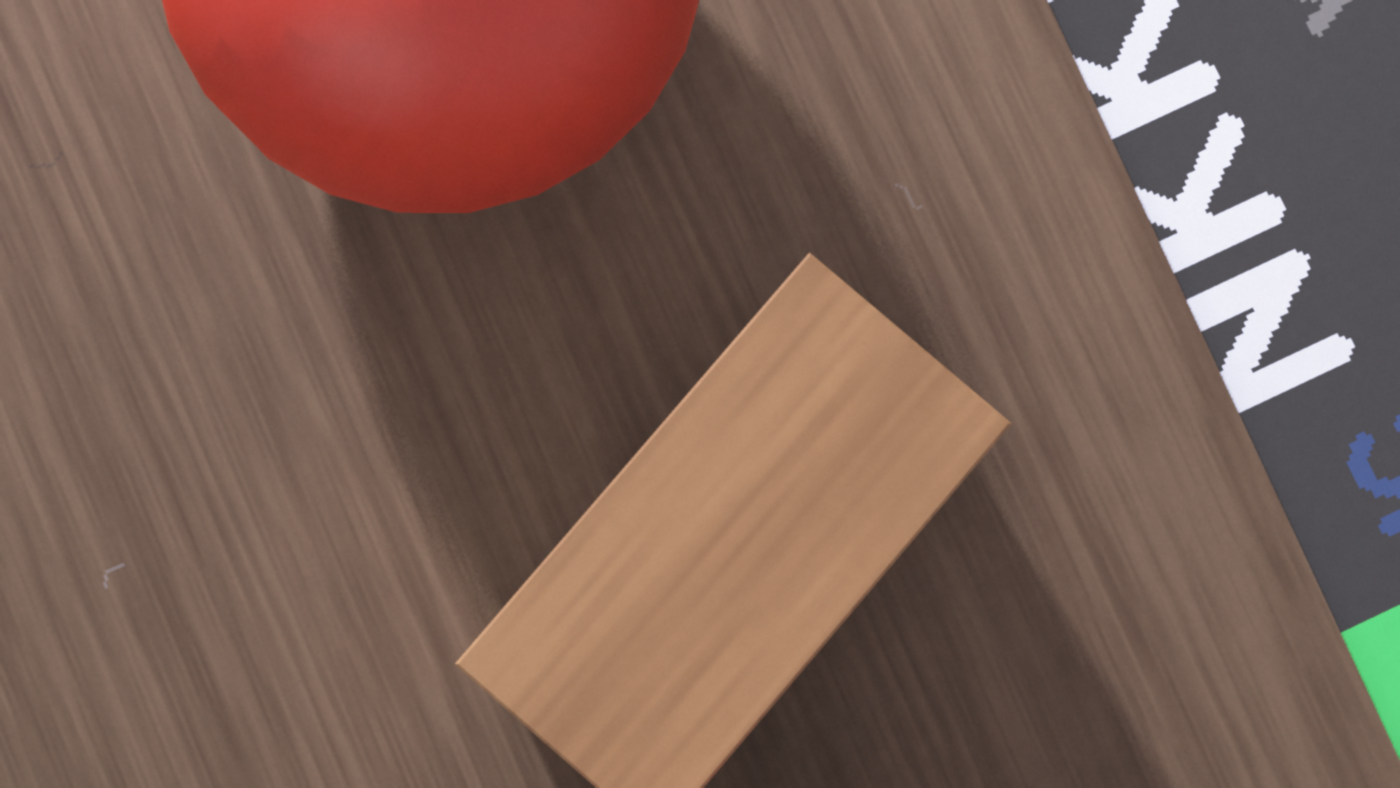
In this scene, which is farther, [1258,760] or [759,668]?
[1258,760]

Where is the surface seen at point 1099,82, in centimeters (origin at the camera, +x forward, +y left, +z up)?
(30.0, -5.5, 4.3)

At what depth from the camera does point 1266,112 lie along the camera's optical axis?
11.80 inches

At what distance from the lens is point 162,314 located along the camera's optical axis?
0.294m

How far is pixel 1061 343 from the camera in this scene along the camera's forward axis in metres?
0.294

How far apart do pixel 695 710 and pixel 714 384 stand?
0.120 ft

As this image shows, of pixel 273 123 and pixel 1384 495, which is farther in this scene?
pixel 1384 495

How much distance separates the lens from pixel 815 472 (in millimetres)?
247

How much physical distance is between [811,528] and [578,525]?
0.026 meters

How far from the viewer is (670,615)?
9.67 inches

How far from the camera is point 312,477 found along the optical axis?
0.292 m

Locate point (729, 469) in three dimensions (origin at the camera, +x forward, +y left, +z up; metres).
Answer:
(0.247, -0.003, -0.008)

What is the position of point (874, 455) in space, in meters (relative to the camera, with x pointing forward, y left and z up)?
(0.247, -0.020, -0.007)

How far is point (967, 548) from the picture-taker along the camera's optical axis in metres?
0.291

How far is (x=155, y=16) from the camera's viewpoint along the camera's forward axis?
0.977 ft

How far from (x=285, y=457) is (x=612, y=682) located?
0.228 ft

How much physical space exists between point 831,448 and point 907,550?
48mm

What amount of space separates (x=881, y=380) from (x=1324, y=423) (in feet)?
0.261

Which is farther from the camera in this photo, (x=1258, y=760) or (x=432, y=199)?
(x=1258, y=760)

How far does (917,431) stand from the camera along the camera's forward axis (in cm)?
24.8
